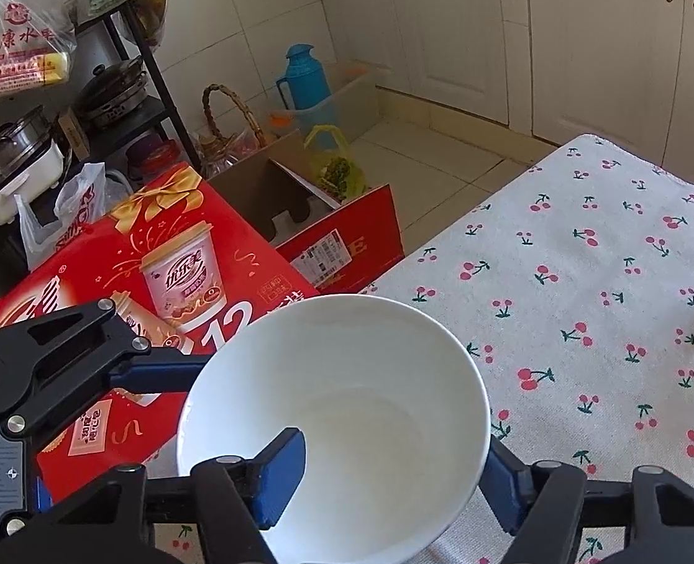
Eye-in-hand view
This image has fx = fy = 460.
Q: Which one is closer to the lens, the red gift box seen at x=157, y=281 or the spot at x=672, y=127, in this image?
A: That would be the red gift box seen at x=157, y=281.
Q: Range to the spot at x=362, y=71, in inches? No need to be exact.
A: About 60 inches from the camera.
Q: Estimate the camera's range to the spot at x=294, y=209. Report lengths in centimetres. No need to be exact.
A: 96 centimetres or so.
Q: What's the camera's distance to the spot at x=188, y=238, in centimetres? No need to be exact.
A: I'd estimate 40 centimetres.
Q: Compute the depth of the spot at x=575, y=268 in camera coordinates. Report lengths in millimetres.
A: I'd estimate 242 millimetres.
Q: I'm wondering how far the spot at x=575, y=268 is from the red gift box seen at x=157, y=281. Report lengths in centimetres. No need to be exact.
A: That's roughly 32 centimetres.
